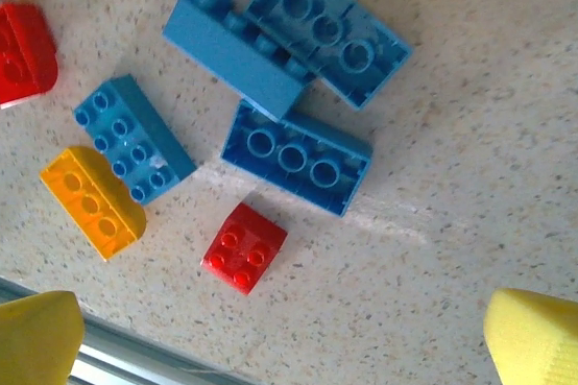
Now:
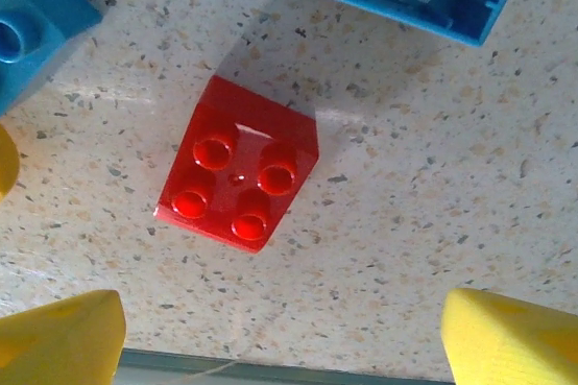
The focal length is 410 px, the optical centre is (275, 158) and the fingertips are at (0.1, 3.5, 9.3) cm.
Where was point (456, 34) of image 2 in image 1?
[331, 212]
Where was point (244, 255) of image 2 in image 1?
[245, 298]
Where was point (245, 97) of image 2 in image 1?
[253, 215]
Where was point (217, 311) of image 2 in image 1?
[226, 332]
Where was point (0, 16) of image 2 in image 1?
[158, 171]
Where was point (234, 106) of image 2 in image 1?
[245, 219]
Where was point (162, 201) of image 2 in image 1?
[204, 257]
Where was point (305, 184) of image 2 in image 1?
[278, 264]
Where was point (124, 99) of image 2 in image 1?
[199, 204]
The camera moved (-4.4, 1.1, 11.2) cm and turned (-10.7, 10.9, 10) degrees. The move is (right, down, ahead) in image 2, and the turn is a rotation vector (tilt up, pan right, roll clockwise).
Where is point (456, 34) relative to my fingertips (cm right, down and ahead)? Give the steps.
In image 1: (331, 212)
Lens distortion: small
Without the rotation = (331, 212) rotated by (10.7, -10.9, -10) degrees = (254, 132)
Shift in x = 254 − 456 = -202 px
Pixels from centre = 254 − 275 = -21 px
Depth = (focal length × move right − pixels from centre × move ahead) ÷ shift = (410 × (-4.4) − (-21) × 11.2) ÷ (-202) = (-1804 − (-235.2)) ÷ (-202) = -1568.8 ÷ (-202) = 7.8 cm
Right of the camera = (x − centre x) × depth ÷ focal length = (456 − 275) × 7.8 ÷ 410 = 3.4 cm
Down from the camera = (y − centre y) × depth ÷ focal length = (34 − 158) × 7.8 ÷ 410 = -2.4 cm
Offset = (right, down, depth) − fingertips = (3.4, -2.4, 7.8) − (0.1, 3.5, 9.3) = (3.3, -5.9, -1.5) cm
Between the fingers? no
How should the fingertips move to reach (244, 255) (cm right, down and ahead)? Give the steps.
In image 1: (245, 298)
Lens distortion: small
Without the rotation = (245, 298) rotated by (10.7, -10.9, -10) degrees = (186, 229)
Shift in x = 186 − 244 = -58 px
Pixels from centre = 186 − 275 = -89 px
Depth = (focal length × move right − pixels from centre × move ahead) ÷ shift = (410 × (-4.4) − (-89) × 11.2) ÷ (-58) = (-1804 − (-996.8)) ÷ (-58) = -807.2 ÷ (-58) = 13.9 cm
Right of the camera = (x − centre x) × depth ÷ focal length = (244 − 275) × 13.9 ÷ 410 = -1.1 cm
Down from the camera = (y − centre y) × depth ÷ focal length = (255 − 158) × 13.9 ÷ 410 = 3.3 cm
Offset = (right, down, depth) − fingertips = (-1.1, 3.3, 13.9) − (0.1, 3.5, 9.3) = (-1.2, -0.2, 4.6) cm
Between the fingers? no
